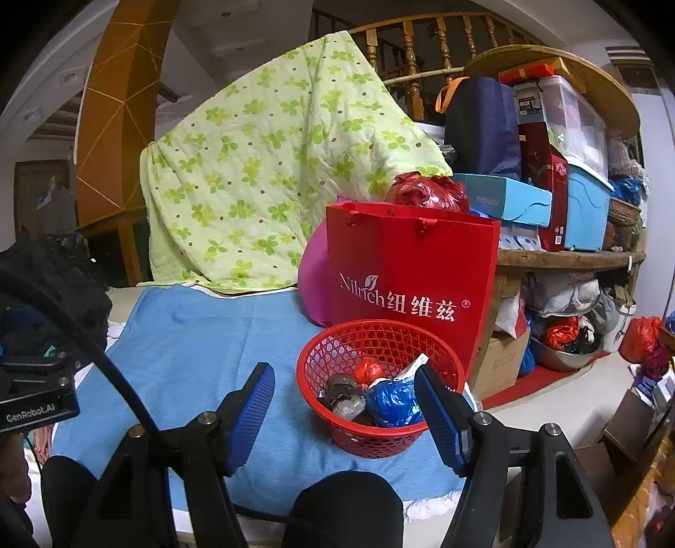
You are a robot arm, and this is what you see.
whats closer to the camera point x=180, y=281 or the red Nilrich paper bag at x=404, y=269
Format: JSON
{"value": "red Nilrich paper bag at x=404, y=269"}
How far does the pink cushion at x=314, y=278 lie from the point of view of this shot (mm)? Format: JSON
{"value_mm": 707}
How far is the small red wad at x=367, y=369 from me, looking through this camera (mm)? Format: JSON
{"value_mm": 419}
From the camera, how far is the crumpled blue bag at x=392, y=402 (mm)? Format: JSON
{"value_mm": 269}
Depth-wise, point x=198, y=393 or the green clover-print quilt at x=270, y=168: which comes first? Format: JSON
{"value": "point x=198, y=393"}
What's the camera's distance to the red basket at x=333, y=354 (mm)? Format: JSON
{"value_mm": 441}
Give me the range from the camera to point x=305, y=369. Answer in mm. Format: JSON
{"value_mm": 352}
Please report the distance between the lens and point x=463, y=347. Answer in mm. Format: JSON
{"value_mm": 426}
